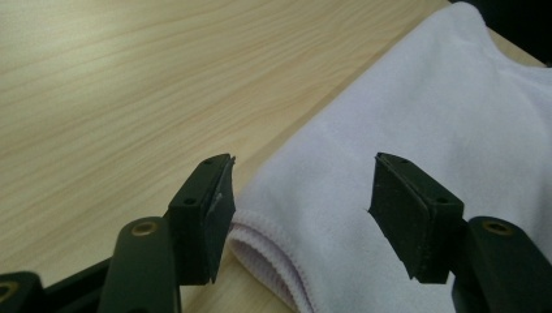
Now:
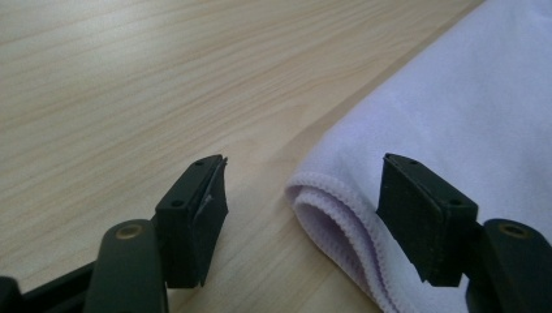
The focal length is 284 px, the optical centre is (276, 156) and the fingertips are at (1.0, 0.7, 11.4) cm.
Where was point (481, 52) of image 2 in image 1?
[410, 76]
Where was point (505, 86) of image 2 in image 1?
[433, 106]
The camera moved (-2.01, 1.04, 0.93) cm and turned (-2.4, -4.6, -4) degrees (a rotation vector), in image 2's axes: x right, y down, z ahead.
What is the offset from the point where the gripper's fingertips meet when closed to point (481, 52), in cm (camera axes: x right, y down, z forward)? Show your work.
In image 1: (410, 76)
Lens distortion: small
With the camera's turn undone = (410, 76) rotated by (2.4, 4.6, 4) degrees = (447, 70)
Parallax in x = 447 - 481 = -34 px
Pixels from centre = 447 - 276 = 171 px
Depth = (focal length · move right - pixels from centre · move ahead) / parallax = (284 · (-2.01) - 171 · 0.93) / (-34) = (-570.84 - 159.03) / (-34) = -729.87 / (-34) = 21.5 cm
Right of the camera ≈ 15.7 cm
Down from the camera ≈ -8.0 cm
Offset = (right, down, depth) - fingertips = (15.7, -8.0, 21.5) - (1.0, 0.7, 11.4) = (14.7, -8.7, 10.1) cm
Between the fingers? no
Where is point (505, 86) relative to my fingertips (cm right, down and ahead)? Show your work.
In image 1: (433, 106)
Lens distortion: small
With the camera's turn undone = (433, 106) rotated by (2.4, 4.6, 4) degrees = (469, 103)
Parallax in x = 469 - 505 = -36 px
Pixels from centre = 469 - 276 = 193 px
Depth = (focal length · move right - pixels from centre · move ahead) / parallax = (284 · (-2.01) - 193 · 0.93) / (-36) = (-570.84 - 179.49) / (-36) = -750.33 / (-36) = 20.8 cm
Right of the camera ≈ 17.0 cm
Down from the camera ≈ -5.2 cm
Offset = (right, down, depth) - fingertips = (17.0, -5.2, 20.8) - (1.0, 0.7, 11.4) = (16.0, -5.9, 9.4) cm
Between the fingers? no
